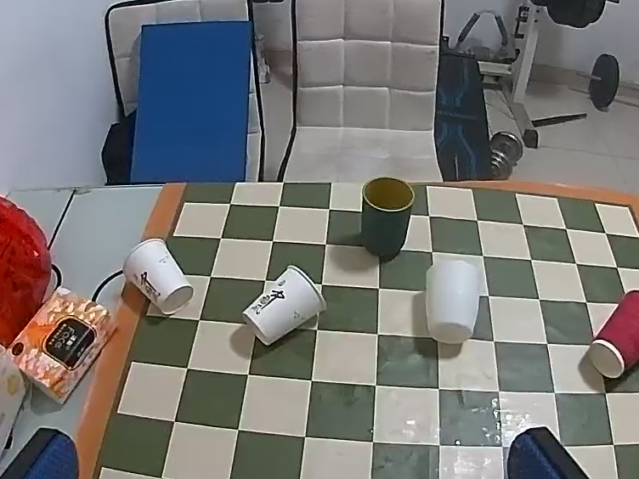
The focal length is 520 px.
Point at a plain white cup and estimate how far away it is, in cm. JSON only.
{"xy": [452, 299], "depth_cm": 62.3}
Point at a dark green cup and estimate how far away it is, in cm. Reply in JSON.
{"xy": [387, 216], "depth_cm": 67.2}
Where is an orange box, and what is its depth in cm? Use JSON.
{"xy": [65, 335], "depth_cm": 61.5}
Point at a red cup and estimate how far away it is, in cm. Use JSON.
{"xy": [629, 333], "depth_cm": 56.7}
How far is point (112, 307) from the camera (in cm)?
70.8
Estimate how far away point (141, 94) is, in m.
1.21
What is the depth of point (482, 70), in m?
2.19
